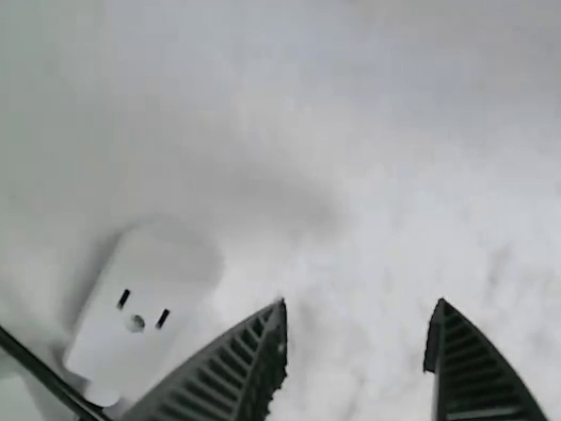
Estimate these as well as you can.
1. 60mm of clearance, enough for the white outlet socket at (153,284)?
Yes
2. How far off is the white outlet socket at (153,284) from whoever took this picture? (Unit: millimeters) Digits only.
134
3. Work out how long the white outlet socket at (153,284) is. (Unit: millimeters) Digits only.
50
